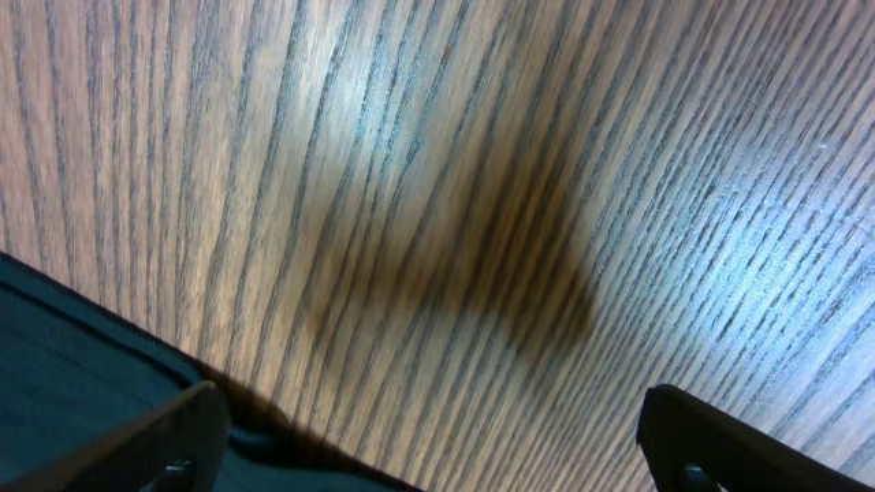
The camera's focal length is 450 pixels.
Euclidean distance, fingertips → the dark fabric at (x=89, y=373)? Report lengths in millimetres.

128

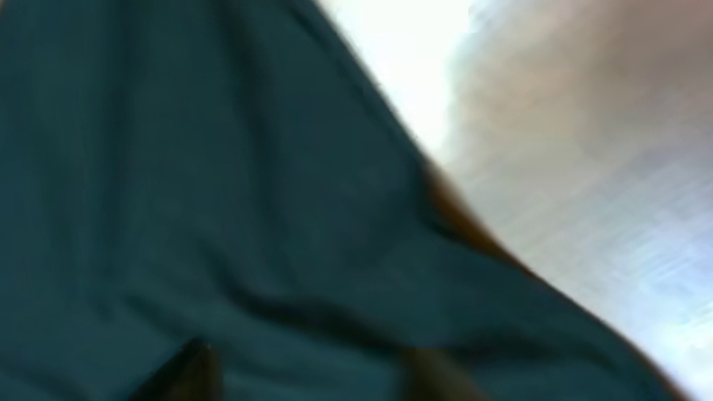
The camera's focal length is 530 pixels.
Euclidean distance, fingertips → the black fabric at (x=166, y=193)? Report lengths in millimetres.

206

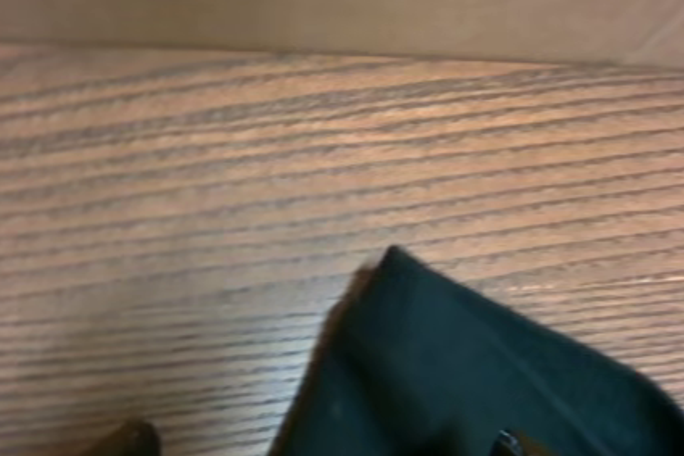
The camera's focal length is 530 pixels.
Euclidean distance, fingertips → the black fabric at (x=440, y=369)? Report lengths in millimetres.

54

